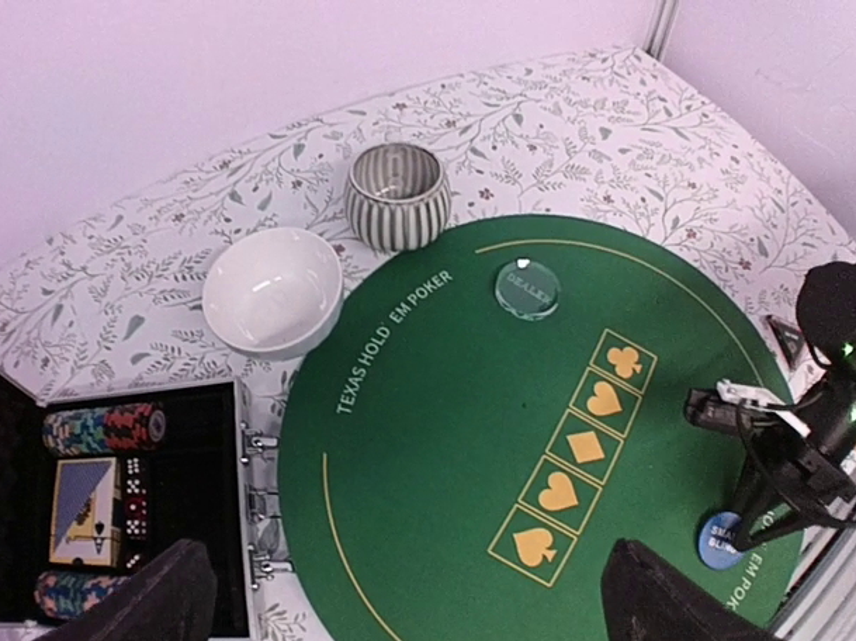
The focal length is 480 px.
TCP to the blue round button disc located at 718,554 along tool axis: 13 cm
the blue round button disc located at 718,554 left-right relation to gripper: Right
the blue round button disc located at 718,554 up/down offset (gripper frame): 21 cm down
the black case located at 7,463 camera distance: 30 cm
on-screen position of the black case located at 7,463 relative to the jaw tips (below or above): Above
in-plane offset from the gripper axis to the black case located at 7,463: 34 cm to the left and 14 cm down
